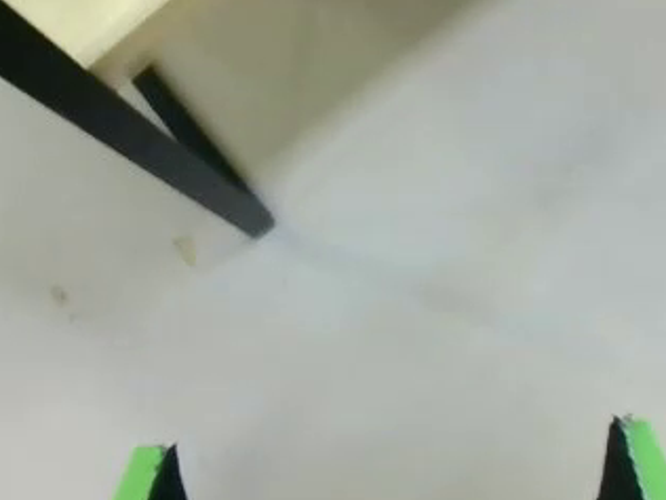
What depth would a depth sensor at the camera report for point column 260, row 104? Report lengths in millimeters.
312

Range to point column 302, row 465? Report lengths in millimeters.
291

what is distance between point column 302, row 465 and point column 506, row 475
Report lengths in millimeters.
79

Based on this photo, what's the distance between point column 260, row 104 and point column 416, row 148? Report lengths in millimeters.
68

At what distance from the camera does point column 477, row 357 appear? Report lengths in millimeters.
287

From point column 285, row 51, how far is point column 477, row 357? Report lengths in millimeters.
148

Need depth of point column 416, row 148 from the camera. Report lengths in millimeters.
301

